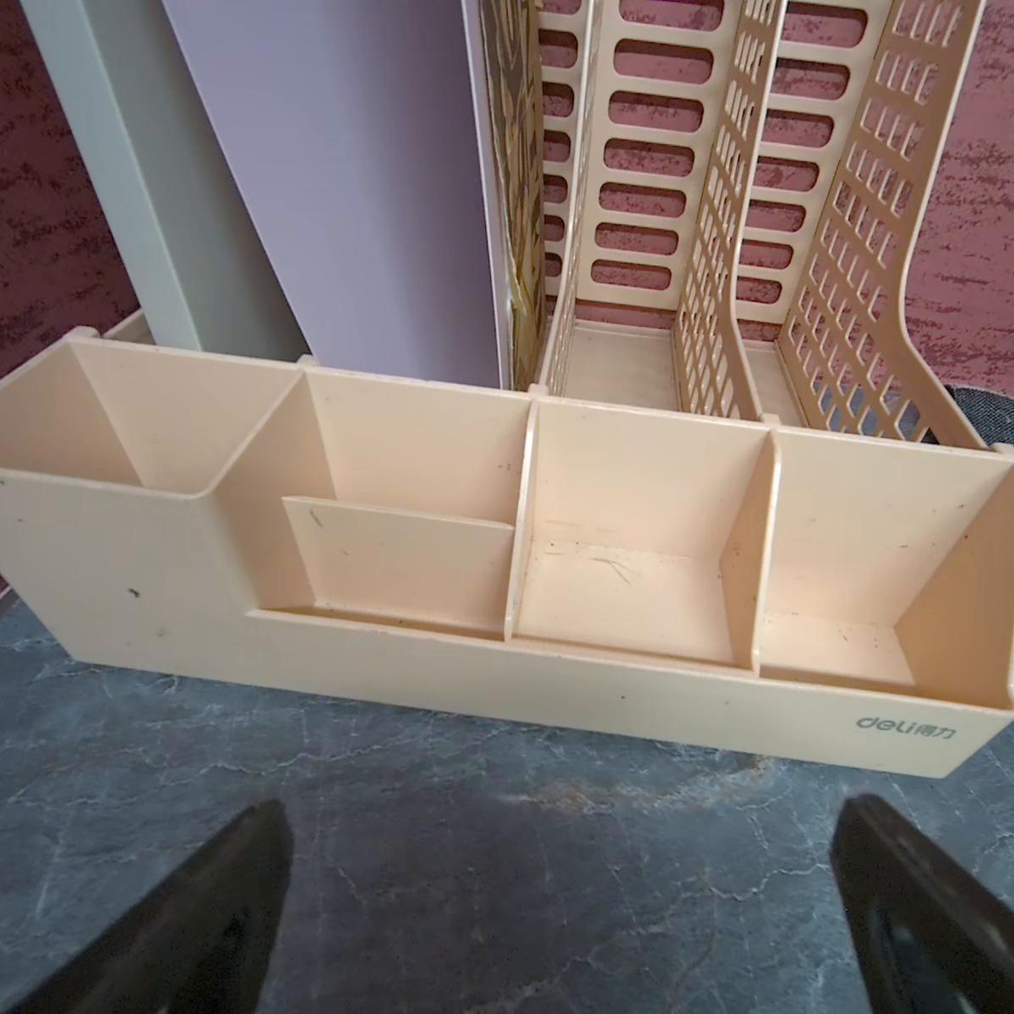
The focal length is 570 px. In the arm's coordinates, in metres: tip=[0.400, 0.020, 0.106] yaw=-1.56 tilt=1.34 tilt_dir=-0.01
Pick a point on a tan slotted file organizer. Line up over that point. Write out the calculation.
Tan slotted file organizer: at (461, 543)
Where the gripper would land: (533, 981)
Error right in the picture ≈ -0.032 m
Error up in the picture ≈ 0.099 m
Picture right, in the arm's axes = (cos(yaw), sin(yaw)) = (cos(-1.56), sin(-1.56)) = (0.011, -1.000)
Picture up, in the arm's axes = (-sin(yaw), cos(yaw)) = (1.000, 0.011)
Move = error right · picture right + error up · picture up = -0.032 · (0.011, -1.000) + 0.099 · (1.000, 0.011) = (0.099, 0.033) m
Target = tip + move = (0.400, 0.020) + (0.099, 0.033) = (0.499, 0.053) m
Length of the move = √(0.099² + 0.033²) = 0.104 m
Lined up before moving (within 0.02 m)? 0.104 ≥ 0.02, so no
